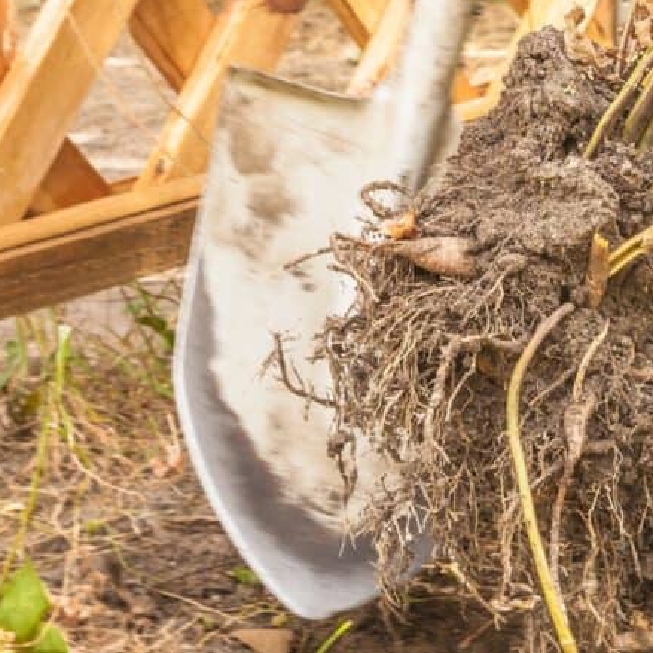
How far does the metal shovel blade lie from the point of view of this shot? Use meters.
approx. 1.43 m

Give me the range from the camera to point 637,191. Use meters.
approx. 1.23 m

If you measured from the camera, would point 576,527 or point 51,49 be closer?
point 576,527

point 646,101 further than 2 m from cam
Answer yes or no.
no

